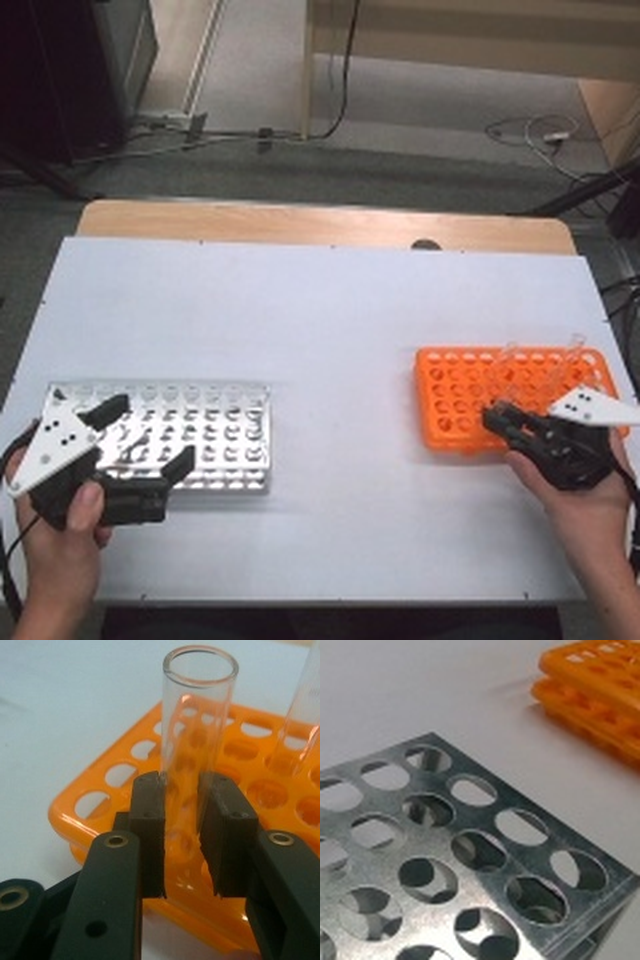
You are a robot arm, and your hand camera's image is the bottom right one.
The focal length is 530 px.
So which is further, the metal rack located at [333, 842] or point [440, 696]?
It would be point [440, 696].

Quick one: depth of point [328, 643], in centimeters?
43.9 centimeters, roughly.

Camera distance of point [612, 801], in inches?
I'd say 14.2 inches.

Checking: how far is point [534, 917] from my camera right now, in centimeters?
About 16.6 centimeters.

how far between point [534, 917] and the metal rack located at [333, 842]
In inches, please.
Best guess: 2.6 inches.

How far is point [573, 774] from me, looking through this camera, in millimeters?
373 millimeters or so.

